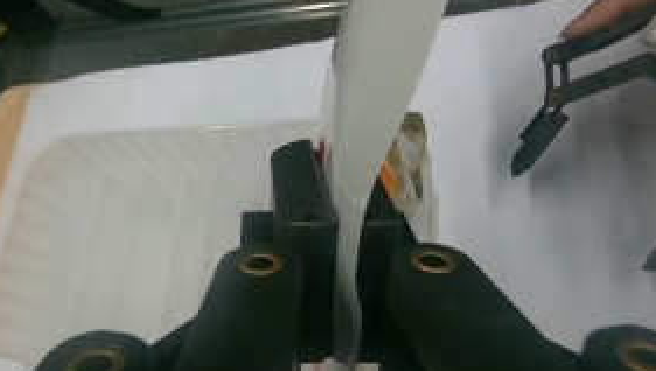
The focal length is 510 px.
Locate the ribbed tray with one point. Return JSON. -> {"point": [127, 222]}
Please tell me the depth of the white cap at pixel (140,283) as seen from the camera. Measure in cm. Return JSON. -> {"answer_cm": null}
How far does the spot at pixel (486,54) lie from the point of view of this shot in cm? Return JSON. -> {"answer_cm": 37.0}
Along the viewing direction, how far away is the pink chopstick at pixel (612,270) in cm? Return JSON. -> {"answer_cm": null}
